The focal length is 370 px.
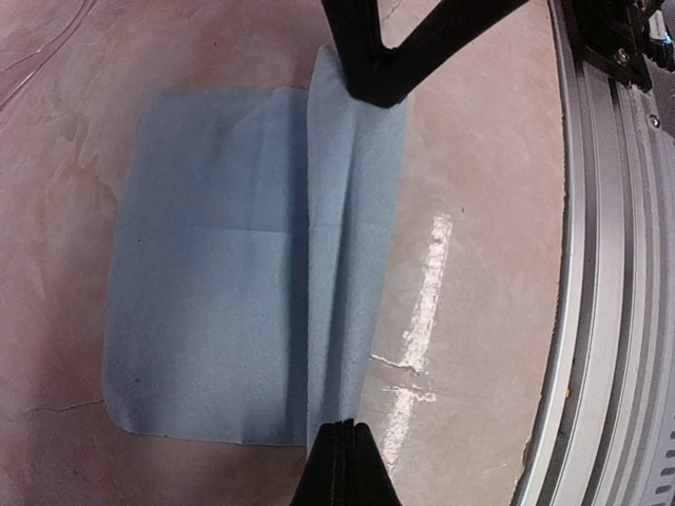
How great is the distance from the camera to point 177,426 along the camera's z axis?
0.364 ft

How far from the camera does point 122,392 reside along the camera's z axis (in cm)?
11.0

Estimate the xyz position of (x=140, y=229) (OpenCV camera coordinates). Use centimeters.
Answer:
(-7.3, -0.9, 12.4)

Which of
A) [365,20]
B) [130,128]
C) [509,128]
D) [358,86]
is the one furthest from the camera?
[509,128]

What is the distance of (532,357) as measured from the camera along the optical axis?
13.2cm

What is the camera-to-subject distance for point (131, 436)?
4.23 inches

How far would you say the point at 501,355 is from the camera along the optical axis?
130 mm

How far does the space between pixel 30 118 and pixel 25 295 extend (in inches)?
3.37

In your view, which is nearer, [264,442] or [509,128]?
[264,442]

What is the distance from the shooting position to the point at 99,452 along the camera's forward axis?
10.4cm

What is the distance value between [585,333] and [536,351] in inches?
1.18

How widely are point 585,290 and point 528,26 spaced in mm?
157

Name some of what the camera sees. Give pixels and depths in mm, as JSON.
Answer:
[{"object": "light-blue cloth", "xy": [233, 306], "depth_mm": 122}, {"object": "metal rail", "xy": [617, 265], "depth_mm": 146}]

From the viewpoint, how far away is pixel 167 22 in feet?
0.477

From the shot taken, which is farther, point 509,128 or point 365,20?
point 509,128

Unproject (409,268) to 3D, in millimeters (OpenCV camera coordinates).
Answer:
(26, 5, 133)

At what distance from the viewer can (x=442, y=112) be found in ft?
0.493

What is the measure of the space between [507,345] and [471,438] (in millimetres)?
38
